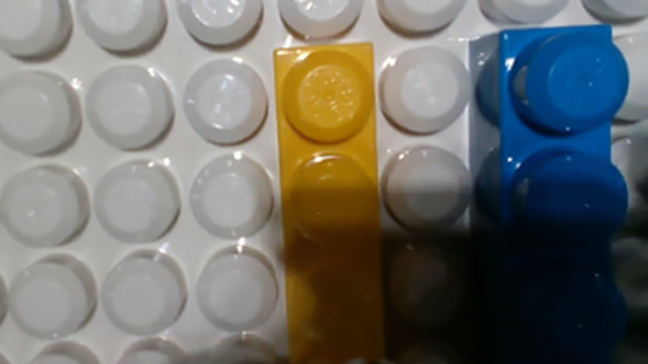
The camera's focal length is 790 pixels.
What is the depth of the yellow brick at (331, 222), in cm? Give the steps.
Actual span ≈ 3.0 cm
Edges: (282, 225), (377, 220)
Span in the image = √((377 - 282)² + (225 - 220)²) = 95 px
Distance = focal length × actual span / span in the image = 790 × 3.0 / 95 = 24.9 cm
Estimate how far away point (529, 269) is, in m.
0.23
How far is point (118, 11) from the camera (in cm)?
24.8
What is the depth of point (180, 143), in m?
0.27
